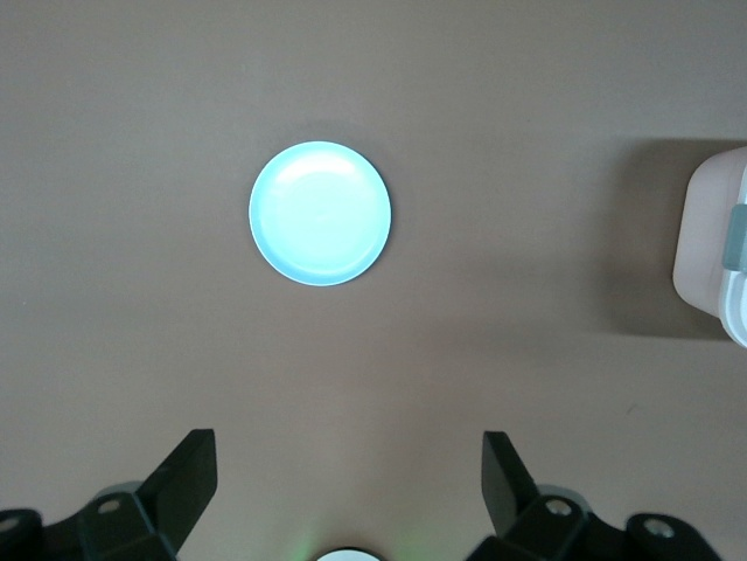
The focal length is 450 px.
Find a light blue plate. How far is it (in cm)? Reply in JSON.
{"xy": [320, 212], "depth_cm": 59.8}
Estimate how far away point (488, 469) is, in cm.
14.8
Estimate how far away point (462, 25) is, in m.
0.550
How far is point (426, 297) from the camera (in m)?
0.619
